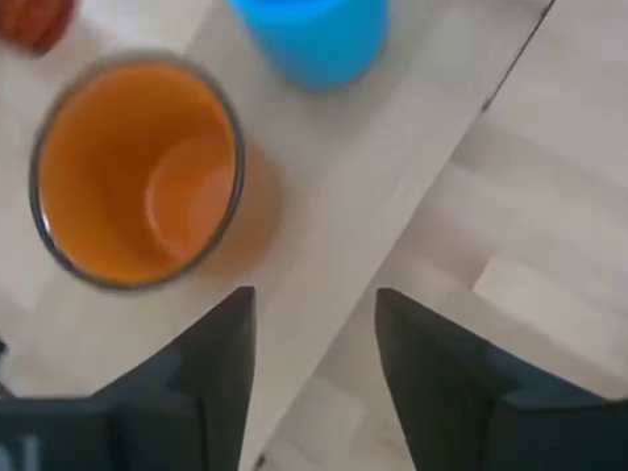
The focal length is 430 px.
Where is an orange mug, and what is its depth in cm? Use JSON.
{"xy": [133, 169], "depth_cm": 26.6}
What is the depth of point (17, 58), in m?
0.541
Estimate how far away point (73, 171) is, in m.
0.226
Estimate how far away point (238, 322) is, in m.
0.084
